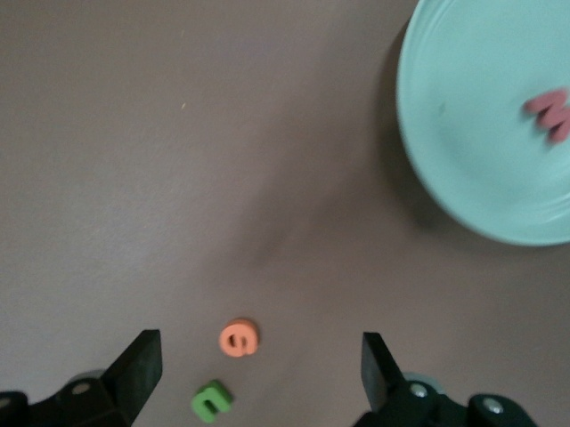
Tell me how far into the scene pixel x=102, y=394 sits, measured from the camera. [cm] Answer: The depth of pixel x=102, y=394 is 10.4 cm.
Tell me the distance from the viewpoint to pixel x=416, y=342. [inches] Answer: The camera sees pixel x=416, y=342 at a depth of 10.1 in.
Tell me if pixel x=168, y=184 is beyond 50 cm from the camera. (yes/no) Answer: no
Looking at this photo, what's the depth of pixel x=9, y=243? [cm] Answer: From the lens, pixel x=9, y=243 is about 23.2 cm away.
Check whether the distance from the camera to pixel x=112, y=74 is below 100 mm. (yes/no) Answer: no
